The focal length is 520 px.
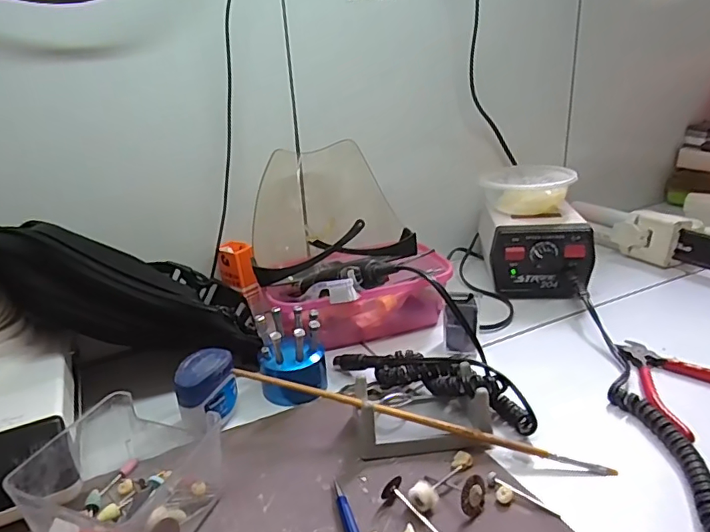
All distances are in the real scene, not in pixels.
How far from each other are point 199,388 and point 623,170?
821mm

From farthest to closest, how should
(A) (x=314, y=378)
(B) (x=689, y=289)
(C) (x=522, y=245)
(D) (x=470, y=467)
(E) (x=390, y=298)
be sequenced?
(B) (x=689, y=289), (C) (x=522, y=245), (E) (x=390, y=298), (A) (x=314, y=378), (D) (x=470, y=467)

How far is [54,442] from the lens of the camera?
0.318 m

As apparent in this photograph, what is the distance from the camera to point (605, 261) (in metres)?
0.713

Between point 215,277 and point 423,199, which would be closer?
point 215,277

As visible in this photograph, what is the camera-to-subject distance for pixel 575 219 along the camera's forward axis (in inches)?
23.16

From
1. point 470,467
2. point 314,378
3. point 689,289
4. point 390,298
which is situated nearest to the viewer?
point 470,467

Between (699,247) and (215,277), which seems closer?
(215,277)

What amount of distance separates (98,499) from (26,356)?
144 millimetres

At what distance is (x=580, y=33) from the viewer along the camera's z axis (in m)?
0.693

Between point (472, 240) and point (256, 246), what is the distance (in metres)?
0.304

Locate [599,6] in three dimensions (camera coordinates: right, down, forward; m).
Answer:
(0.433, -0.463, 0.962)

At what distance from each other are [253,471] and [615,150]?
835 millimetres

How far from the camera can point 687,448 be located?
1.189ft

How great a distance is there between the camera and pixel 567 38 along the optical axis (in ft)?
2.313

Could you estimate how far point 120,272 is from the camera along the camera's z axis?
405 millimetres

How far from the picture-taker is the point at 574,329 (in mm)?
534

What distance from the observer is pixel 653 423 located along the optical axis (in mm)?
393

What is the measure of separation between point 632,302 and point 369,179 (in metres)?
0.379

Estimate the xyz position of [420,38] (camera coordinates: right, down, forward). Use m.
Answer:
(0.076, -0.271, 0.624)

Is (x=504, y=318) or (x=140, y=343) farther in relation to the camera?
(x=504, y=318)

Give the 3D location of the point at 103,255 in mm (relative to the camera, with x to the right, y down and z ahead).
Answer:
(-204, -8, 403)

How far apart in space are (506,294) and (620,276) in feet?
0.680
